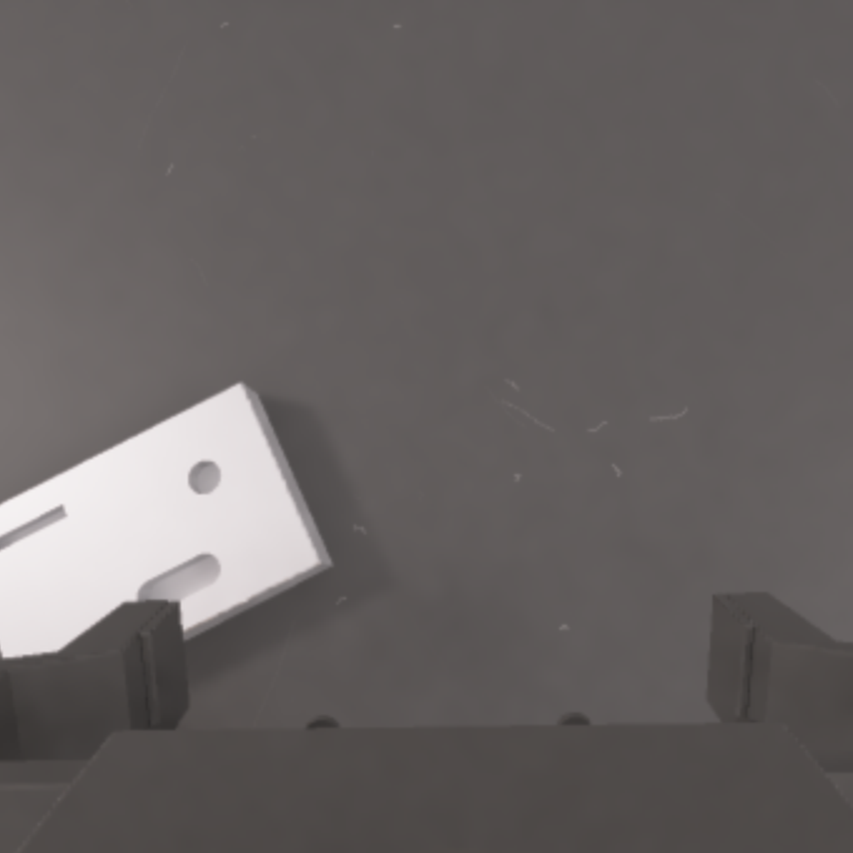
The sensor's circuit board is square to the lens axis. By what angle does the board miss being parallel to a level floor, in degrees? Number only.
17

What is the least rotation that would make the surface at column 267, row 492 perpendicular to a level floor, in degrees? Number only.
90

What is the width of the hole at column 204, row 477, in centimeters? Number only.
1

